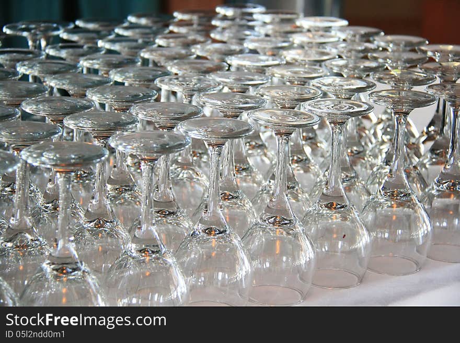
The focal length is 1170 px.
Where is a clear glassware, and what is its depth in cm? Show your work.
Position in the image: (279, 226)
Edges: (278, 304), (281, 110)
Span in pixels = √((281 − 278)² + (304 − 110)²) = 194 px
True span ≈ 17.7 cm
Distance = focal length × true span ÷ span in pixels = 1170 × 17.7 ÷ 194 = 106.7 cm
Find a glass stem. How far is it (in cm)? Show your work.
Position in the image: (148, 209)
Edges: (147, 158), (148, 244)
Span in pixels = √((148 − 147)² + (244 − 158)²) = 86 px
True span ≈ 7.2 cm
Distance = focal length × true span ÷ span in pixels = 1170 × 7.2 ÷ 86 = 98.0 cm
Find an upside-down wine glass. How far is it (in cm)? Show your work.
Position in the image: (336, 208)
Edges: (335, 98), (338, 286)
Span in pixels = √((338 − 335)² + (286 − 98)²) = 188 px
True span ≈ 17.8 cm
Distance = focal length × true span ÷ span in pixels = 1170 × 17.8 ÷ 188 = 110.8 cm
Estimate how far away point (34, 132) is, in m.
0.983
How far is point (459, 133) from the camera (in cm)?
117.5
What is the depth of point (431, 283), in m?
1.101
